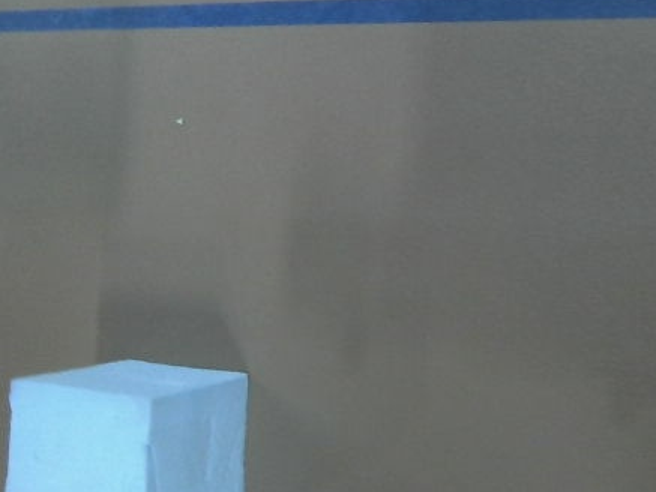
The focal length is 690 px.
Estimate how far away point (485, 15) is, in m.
0.25
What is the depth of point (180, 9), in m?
0.29
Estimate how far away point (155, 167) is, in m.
0.29
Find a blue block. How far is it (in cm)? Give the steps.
Position in the image: (126, 483)
Edges: (7, 467), (244, 482)
Apparent span = sqrt((244 - 7)^2 + (482 - 467)^2) = 237 px
Real span ≈ 8.3 cm
Distance from the camera = focal length * real span / apparent span = 690 * 8.3 / 237 = 24.2 cm
